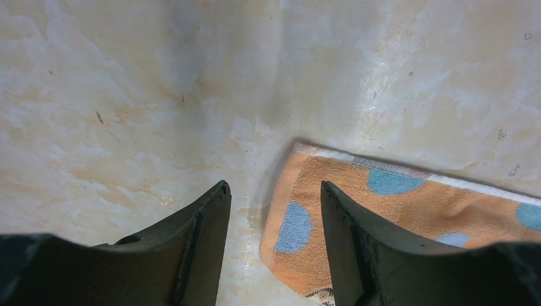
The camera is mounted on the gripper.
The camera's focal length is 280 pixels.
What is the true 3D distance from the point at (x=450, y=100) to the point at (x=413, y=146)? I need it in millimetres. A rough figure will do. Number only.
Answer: 36
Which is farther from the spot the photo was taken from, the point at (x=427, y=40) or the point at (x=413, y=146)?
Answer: point at (x=413, y=146)
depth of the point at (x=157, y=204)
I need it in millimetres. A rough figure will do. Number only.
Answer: 211
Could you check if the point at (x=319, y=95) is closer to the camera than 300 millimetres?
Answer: yes
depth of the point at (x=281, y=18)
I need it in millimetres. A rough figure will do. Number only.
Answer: 146
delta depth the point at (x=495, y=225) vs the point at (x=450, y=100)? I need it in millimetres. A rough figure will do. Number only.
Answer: 38
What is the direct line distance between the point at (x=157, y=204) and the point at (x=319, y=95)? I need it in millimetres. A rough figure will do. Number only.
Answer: 146
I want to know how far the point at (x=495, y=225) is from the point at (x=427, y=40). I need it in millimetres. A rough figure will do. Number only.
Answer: 155
